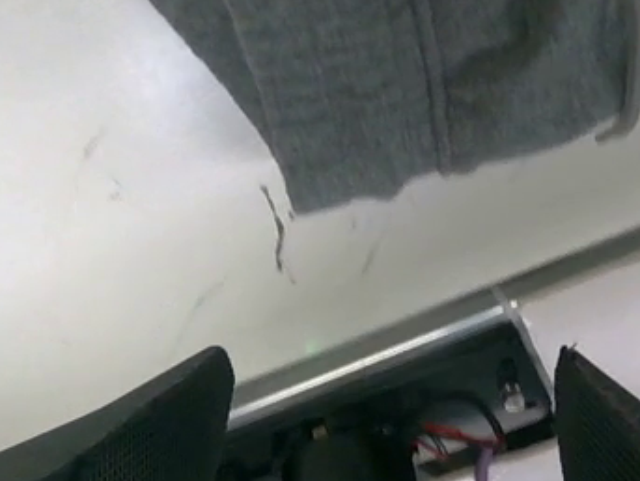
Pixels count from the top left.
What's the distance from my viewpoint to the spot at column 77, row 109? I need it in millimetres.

Around 233 mm.

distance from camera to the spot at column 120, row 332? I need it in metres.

Close to 0.301 m.

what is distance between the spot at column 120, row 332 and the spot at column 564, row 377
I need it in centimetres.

About 21.2 cm, straight-line.

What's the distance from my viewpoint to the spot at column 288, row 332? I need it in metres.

Maybe 0.308 m.

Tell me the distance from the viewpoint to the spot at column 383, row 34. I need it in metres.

Roughly 0.191 m from the viewpoint.

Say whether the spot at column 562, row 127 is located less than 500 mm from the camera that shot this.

yes

